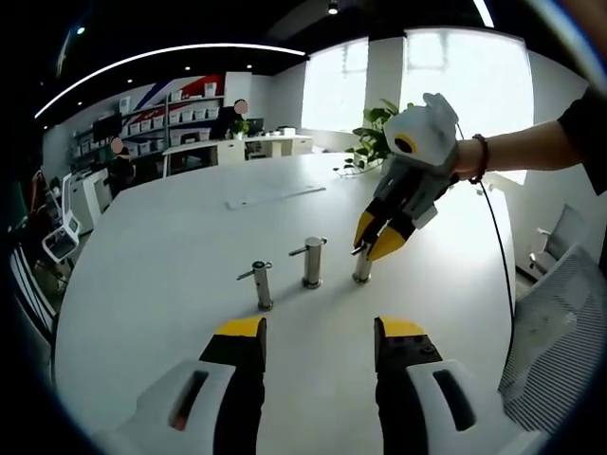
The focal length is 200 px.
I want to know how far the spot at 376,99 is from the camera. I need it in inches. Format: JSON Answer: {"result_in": 96}
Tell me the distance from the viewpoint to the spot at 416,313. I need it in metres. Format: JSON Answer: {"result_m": 0.21}
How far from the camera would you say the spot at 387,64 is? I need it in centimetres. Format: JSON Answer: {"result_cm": 203}
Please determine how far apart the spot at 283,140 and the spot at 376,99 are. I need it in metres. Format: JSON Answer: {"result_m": 1.73}
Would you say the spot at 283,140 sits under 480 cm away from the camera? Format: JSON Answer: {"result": true}
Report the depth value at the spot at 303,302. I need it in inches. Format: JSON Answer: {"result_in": 9}
